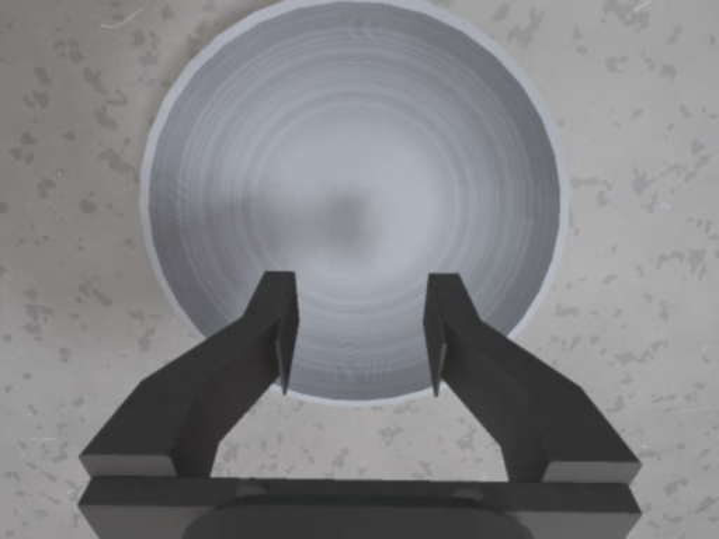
How much left-right adjustment before the fingers are lined up with the bowl at x=354, y=185, in millimeters?
-> Left: 3 mm
How much left-right adjustment before the fingers are lined up with pixel x=621, y=77?
[1] right: 99 mm
[2] left: 99 mm
-> 1
How much left-right adjustment before the fingers are lined up with pixel x=461, y=177?
[1] left: 39 mm
[2] right: 39 mm
-> 2
How much left-right adjustment before the fingers are lined up with pixel x=426, y=215?
[1] left: 27 mm
[2] right: 27 mm
-> 2
What advance is still needed to bring the fingertips level with the bowl at x=354, y=185?
[1] 68 mm
[2] 106 mm
[3] 29 mm
[4] 44 mm
-> 1
Is the gripper going to be short of pixel x=621, y=77 even after moving 30 mm in the direction it points?
[1] No
[2] Yes
-> 2
how far ahead of the gripper tips is pixel x=461, y=177 along its axis
[1] 101 mm
[2] 153 mm
[3] 66 mm
-> 3
